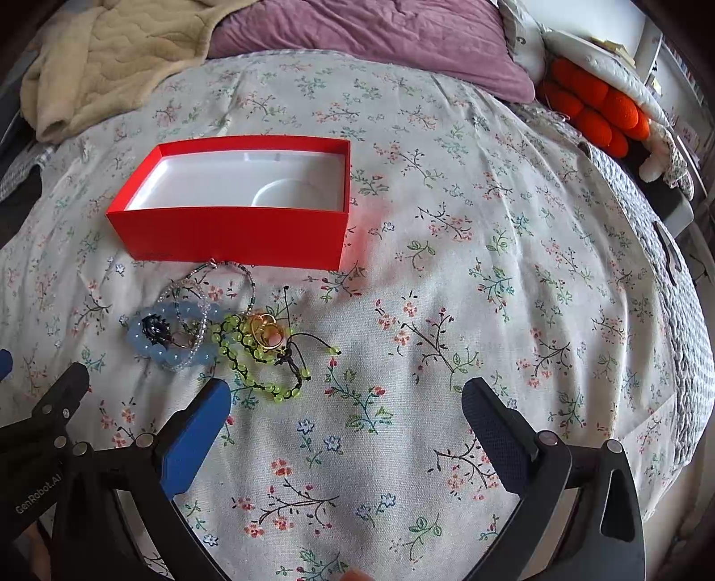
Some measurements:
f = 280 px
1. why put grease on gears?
Grease cuts friction and wear between the teeth as they mesh.
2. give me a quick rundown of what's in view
A gripper with two blue-padded fingers is over a bed with a floral cover. A red box with a white interior sits on the cover, with a small pile of beaded jewellery in front of it. A purple pillow or cushion, a beige quilted cloth and some orange plush-looking items are around the far edges.
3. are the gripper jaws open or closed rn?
The gripper jaws are open.
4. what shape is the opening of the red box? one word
Rectangular
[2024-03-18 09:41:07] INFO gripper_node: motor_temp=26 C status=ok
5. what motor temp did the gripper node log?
26 C
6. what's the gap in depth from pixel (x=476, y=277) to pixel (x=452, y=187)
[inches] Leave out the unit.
2.1
